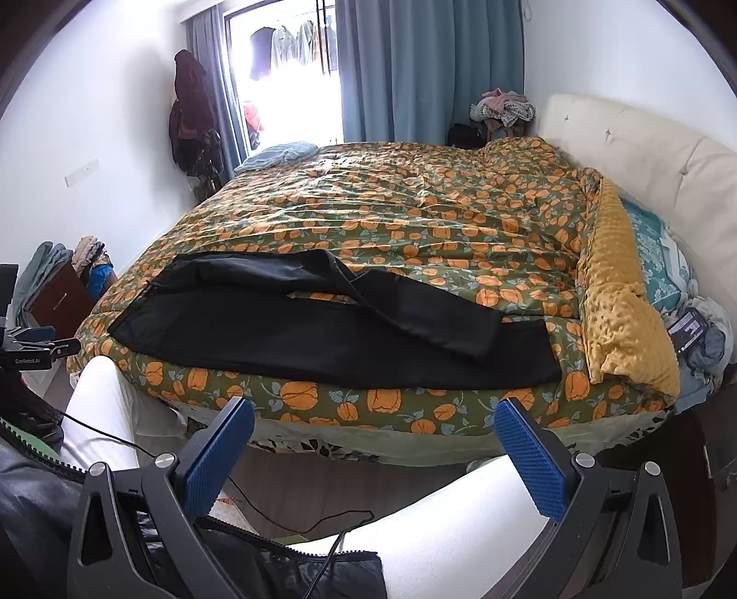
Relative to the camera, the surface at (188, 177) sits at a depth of 85.7 inches.
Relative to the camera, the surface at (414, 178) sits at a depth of 41.5 inches.
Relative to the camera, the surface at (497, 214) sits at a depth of 30.9 inches.
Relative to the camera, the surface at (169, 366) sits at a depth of 16.2 inches.
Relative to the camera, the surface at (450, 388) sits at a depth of 14.5 inches.
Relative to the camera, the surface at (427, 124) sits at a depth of 78.0 inches.
